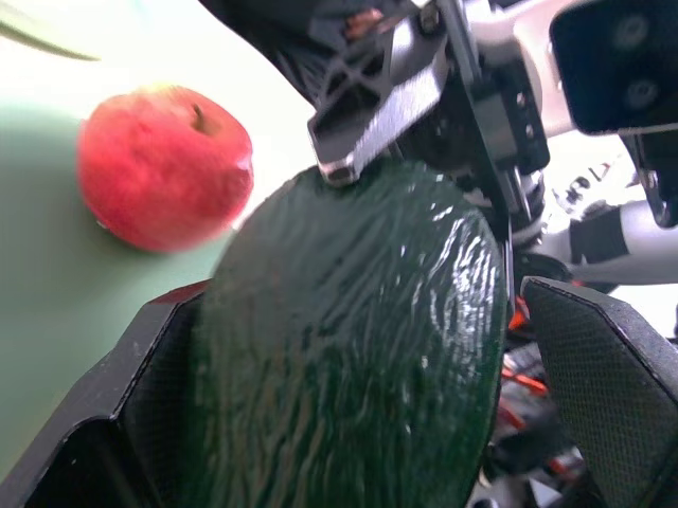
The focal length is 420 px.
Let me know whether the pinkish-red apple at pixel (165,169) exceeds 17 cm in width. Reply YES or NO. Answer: NO.
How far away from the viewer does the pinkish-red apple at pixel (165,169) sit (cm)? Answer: 16.6 cm.
